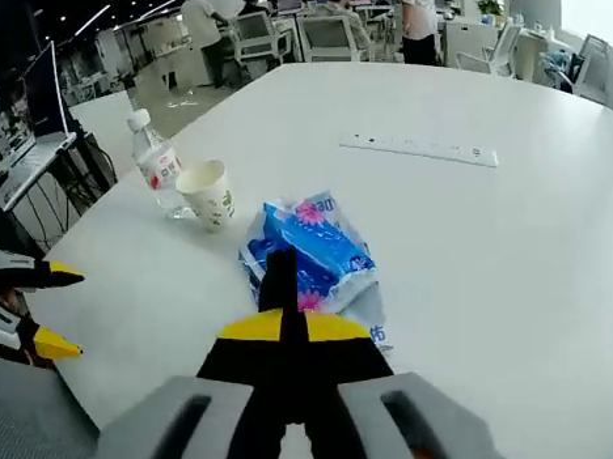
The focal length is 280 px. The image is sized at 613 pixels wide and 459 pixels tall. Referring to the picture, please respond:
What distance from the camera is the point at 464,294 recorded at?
254mm

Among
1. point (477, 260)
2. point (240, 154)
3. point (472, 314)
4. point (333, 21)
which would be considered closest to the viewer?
point (472, 314)

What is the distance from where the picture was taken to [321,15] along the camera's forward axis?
1678 mm

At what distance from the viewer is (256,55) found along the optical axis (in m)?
2.405

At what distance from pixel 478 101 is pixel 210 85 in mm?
3926

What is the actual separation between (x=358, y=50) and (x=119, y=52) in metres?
4.640

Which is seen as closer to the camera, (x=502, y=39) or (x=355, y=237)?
(x=355, y=237)

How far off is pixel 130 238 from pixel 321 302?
0.336 m

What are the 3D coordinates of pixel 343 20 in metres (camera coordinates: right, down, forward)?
(0.298, -1.501, 1.577)

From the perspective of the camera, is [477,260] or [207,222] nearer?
[477,260]

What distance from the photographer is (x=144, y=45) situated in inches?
143.38

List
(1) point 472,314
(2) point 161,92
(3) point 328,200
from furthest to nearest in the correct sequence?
(2) point 161,92 → (3) point 328,200 → (1) point 472,314

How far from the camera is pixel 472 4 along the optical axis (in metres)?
2.818

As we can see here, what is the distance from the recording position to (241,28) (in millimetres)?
2181

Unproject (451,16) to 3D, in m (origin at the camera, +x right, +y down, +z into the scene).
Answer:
(1.544, -2.093, 1.905)

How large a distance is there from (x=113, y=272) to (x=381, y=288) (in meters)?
0.370

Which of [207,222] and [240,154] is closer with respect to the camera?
[207,222]

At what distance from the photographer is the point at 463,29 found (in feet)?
5.931

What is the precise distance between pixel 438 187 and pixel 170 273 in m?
0.389

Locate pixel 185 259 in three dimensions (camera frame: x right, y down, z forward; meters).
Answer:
(-0.160, 0.044, 0.345)

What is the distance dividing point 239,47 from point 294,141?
8.588 feet

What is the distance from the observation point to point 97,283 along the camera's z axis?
1.076ft

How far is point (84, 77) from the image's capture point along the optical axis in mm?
3308
